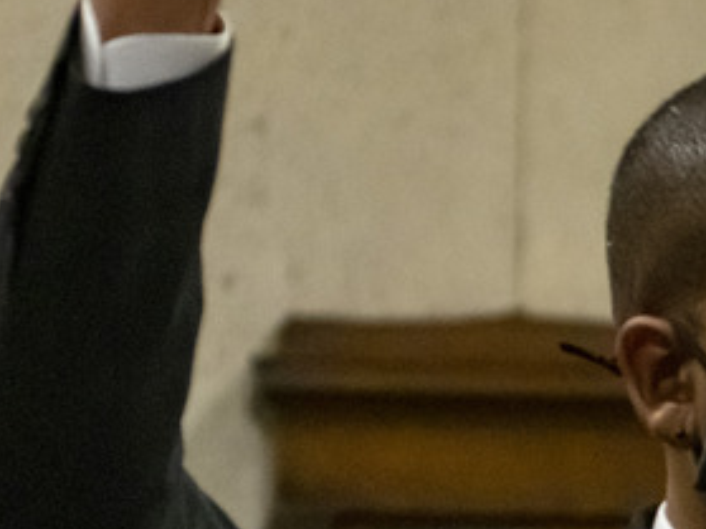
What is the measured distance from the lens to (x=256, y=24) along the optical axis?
36.0 feet

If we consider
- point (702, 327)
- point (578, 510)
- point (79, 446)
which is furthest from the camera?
point (578, 510)

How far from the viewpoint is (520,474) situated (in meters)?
10.5

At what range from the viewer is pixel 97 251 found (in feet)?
9.60

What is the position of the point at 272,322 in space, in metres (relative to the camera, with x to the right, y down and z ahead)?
(-0.18, 0.13, 10.86)

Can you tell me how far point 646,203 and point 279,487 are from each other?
645 centimetres

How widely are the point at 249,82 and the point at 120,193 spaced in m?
7.98

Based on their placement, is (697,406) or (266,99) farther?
(266,99)

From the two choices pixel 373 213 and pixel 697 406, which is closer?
pixel 697 406

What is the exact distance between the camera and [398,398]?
10470mm

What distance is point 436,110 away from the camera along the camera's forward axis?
36.0 ft

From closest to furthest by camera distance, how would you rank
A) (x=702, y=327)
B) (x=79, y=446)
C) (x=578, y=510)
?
(x=79, y=446) < (x=702, y=327) < (x=578, y=510)

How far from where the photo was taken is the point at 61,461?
296 cm

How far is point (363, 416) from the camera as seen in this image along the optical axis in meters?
10.5

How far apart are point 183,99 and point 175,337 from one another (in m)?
0.15

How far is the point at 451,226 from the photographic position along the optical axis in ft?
36.0

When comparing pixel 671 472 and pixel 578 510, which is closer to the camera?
pixel 671 472

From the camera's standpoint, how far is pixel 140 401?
2.99 meters

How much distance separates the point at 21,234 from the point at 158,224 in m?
0.08

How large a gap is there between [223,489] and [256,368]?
0.27 m

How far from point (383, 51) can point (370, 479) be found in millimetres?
1071

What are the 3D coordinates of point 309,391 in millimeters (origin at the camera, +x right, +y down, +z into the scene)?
(-91, 268, 10493)

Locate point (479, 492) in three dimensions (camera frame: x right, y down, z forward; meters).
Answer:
(0.27, 0.48, 10.46)
